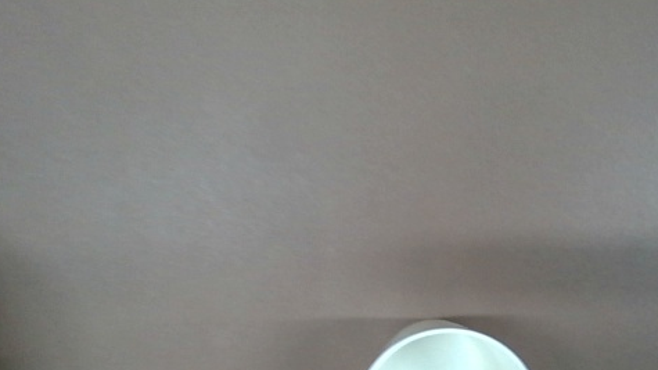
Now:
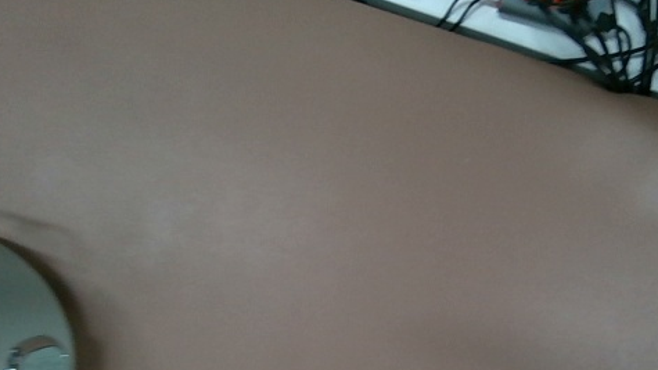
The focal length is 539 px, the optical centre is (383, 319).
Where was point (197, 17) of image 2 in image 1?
out of view
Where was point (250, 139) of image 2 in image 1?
out of view
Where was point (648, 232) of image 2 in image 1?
out of view
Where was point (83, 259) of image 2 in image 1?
out of view
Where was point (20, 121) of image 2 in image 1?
out of view
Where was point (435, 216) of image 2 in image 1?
out of view
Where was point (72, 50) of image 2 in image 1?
out of view
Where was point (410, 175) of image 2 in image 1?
out of view
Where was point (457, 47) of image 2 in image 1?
out of view
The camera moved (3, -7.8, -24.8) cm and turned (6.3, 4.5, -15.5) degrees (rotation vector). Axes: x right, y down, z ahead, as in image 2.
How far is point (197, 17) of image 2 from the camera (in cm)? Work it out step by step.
In image 1: out of view, so can't triangulate
Depth ~ 51.2 cm
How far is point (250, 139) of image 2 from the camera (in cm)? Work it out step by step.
In image 1: out of view, so can't triangulate
Depth ~ 52.2 cm
